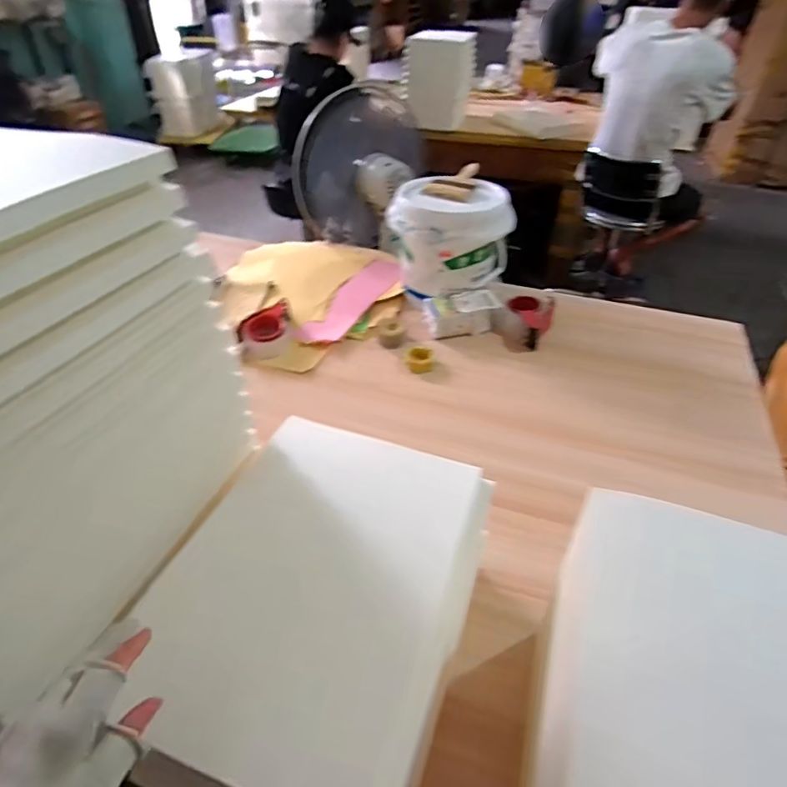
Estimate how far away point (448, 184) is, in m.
1.194
